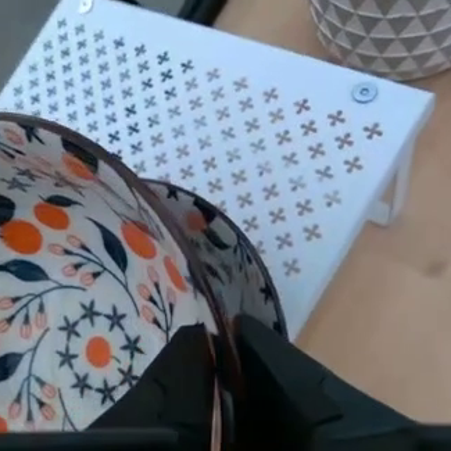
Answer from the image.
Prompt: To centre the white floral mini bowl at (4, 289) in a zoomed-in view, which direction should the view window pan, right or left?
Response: Left

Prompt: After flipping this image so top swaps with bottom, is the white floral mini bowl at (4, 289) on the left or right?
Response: Left

